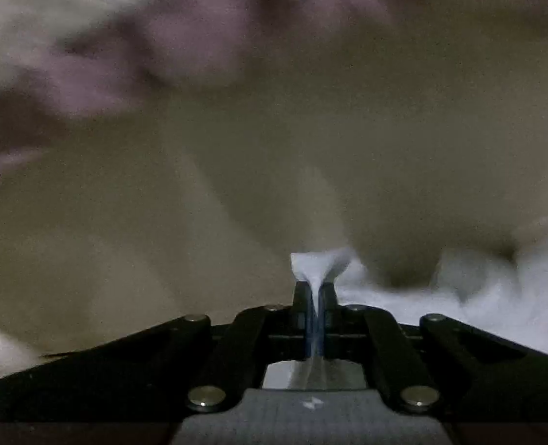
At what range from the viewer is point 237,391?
0.064 meters

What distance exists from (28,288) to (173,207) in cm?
16.2

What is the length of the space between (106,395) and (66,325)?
0.271m

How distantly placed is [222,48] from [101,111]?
0.073 metres

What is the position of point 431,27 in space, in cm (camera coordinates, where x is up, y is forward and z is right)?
(10.5, 16.0, 8.3)

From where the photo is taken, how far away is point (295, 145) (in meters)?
0.199

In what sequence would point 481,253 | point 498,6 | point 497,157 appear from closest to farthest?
point 498,6, point 497,157, point 481,253

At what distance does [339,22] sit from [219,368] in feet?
0.533

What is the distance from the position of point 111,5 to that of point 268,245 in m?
0.171

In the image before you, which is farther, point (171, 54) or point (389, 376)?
point (171, 54)

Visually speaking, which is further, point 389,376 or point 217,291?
point 217,291

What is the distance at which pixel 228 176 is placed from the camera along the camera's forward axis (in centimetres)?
20.7

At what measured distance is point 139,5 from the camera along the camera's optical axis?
0.460 ft

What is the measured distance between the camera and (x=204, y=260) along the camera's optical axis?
24.2 cm

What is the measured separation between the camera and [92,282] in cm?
24.8

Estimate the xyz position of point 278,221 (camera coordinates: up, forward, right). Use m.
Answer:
(0.001, 0.228, 0.003)

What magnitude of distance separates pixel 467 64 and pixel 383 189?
9.4 centimetres

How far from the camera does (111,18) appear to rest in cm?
14.2

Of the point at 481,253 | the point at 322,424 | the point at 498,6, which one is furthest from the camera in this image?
the point at 481,253

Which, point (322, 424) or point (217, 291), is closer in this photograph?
point (322, 424)

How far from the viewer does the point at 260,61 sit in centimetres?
16.8

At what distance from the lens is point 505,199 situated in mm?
228

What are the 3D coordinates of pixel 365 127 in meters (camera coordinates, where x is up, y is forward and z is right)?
(0.053, 0.194, 0.051)
